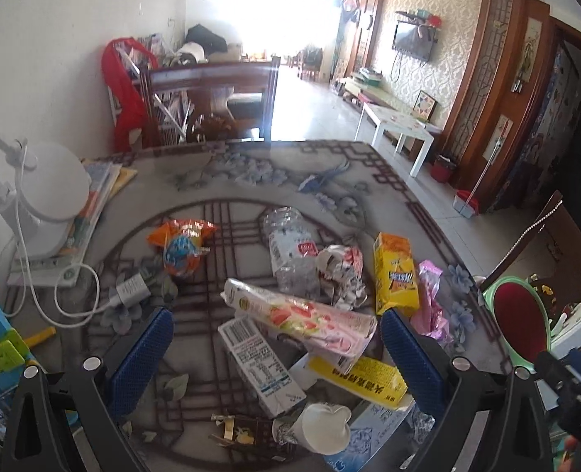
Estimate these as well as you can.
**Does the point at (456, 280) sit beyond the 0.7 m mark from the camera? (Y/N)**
N

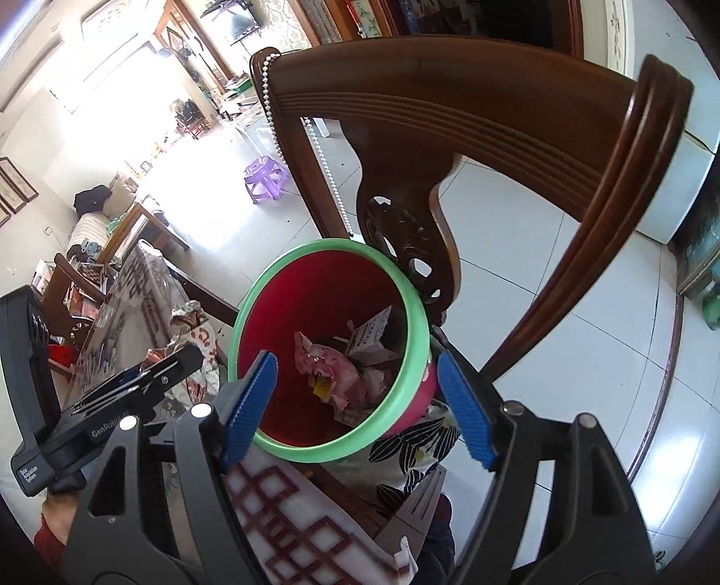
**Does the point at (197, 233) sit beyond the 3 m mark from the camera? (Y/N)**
N

